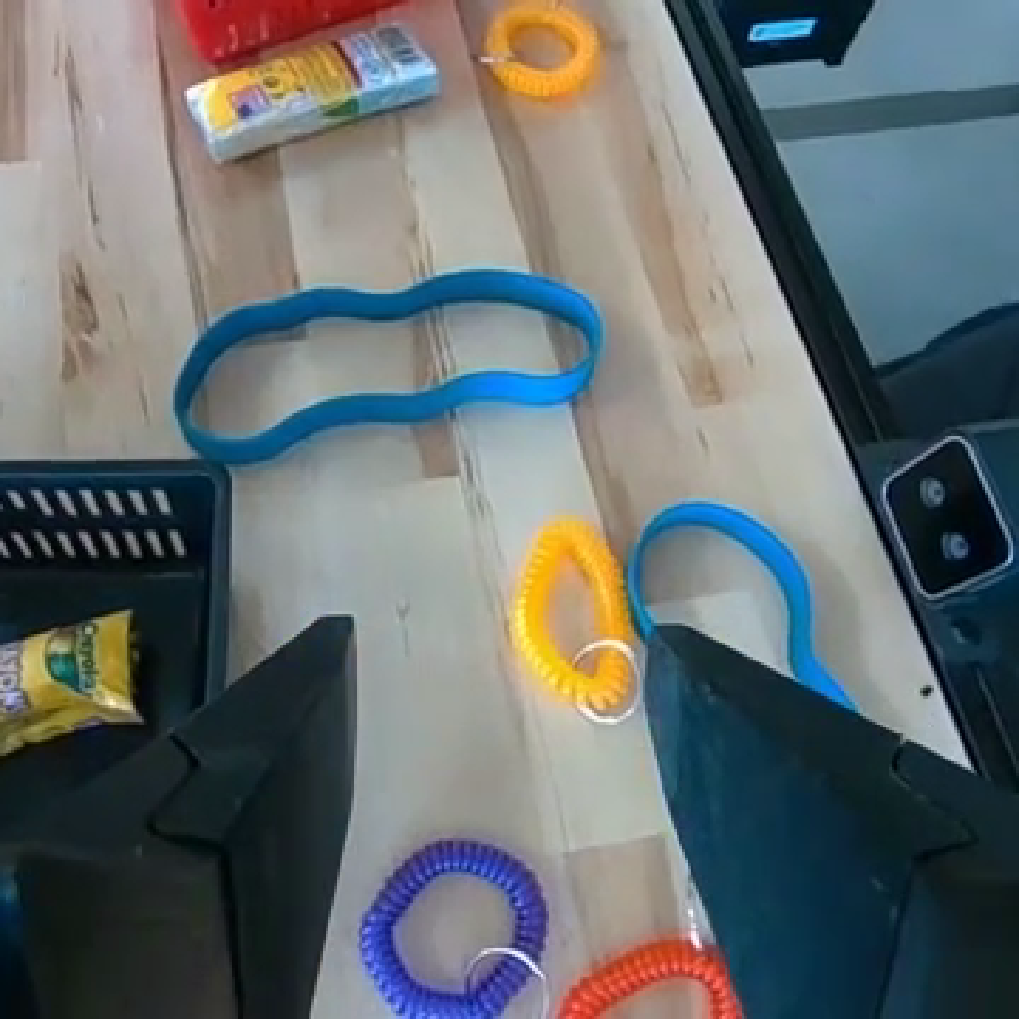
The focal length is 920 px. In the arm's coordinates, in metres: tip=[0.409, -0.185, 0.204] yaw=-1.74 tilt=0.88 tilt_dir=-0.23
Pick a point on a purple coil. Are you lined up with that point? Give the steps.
Purple coil: pixel (448, 859)
Where the gripper would land, going straight down: (412, 895)
Error right in the image ≈ 0.010 m
Error up in the image ≈ 0.010 m
Image right, in the arm's axes = (cos(yaw), sin(yaw)) = (cos(-1.74), sin(-1.74)) = (-0.168, -0.986)
Image up, in the arm's axes = (-sin(yaw), cos(yaw)) = (0.986, -0.168)
Move = error right × image right + error up × image up = 0.010 × (-0.168, -0.986) + 0.010 × (0.986, -0.168) = (0.008, -0.012) m
Target = tip + move = (0.409, -0.185) + (0.008, -0.012) = (0.417, -0.197) m
Length of the move = √(0.008² + (-0.012)²) = 0.014 m
Lined up (within 0.02 m)? 0.014 < 0.02, so yes
